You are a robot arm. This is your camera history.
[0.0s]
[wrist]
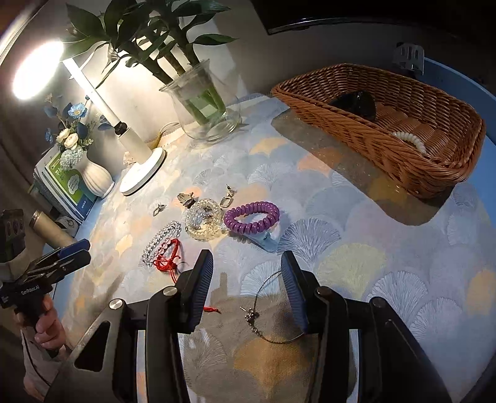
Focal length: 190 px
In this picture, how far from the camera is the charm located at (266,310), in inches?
around 5.4 in
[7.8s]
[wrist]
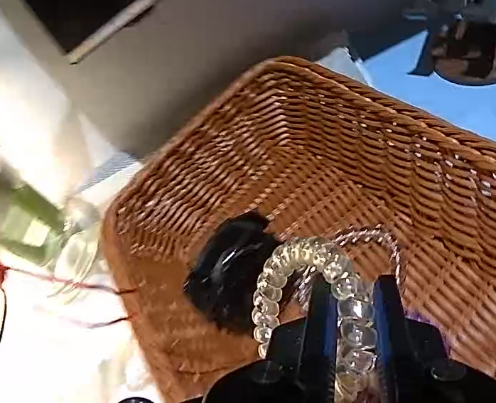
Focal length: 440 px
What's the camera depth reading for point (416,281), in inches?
around 8.4 in
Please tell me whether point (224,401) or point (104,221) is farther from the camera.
point (104,221)
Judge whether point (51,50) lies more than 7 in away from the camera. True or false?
true
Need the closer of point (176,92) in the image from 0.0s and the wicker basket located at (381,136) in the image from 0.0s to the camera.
the wicker basket located at (381,136) in the image from 0.0s
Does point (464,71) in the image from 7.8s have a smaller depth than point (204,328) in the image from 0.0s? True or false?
false
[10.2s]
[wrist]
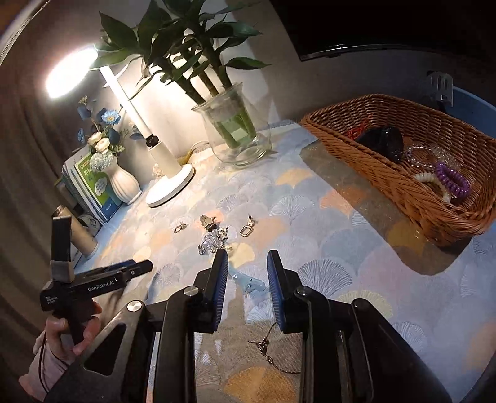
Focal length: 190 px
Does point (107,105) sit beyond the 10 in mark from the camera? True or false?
true
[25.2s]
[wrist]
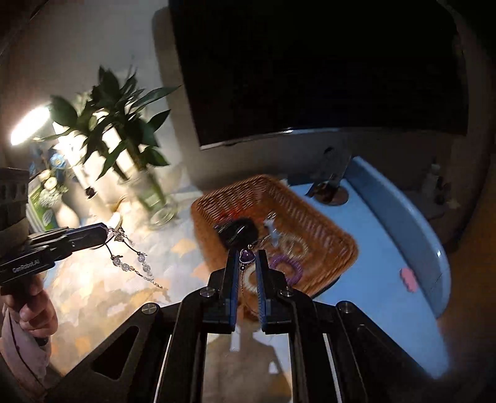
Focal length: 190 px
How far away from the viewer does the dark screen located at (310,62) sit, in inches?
around 10.9 in
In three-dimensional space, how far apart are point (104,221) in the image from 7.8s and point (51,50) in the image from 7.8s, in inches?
around 8.1 in
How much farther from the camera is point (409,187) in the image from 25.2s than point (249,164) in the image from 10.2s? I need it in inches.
6.5 in
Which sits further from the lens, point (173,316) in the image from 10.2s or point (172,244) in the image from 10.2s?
point (172,244) in the image from 10.2s
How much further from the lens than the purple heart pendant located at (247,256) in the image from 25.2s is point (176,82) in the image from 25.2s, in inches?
around 10.1 in
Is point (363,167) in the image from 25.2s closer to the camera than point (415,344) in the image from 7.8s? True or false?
false
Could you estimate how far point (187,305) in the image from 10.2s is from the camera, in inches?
around 2.7 in
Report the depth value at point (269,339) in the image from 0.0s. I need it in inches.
around 4.7 in
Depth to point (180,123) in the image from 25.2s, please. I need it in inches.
around 17.7 in
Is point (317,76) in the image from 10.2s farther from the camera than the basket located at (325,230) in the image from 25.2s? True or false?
true
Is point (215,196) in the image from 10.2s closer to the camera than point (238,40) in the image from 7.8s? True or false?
true
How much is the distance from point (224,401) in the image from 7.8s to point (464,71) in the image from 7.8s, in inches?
around 11.9 in
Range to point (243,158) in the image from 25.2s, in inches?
around 20.0 in
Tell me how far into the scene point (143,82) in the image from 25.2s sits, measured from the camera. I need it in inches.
around 14.3 in
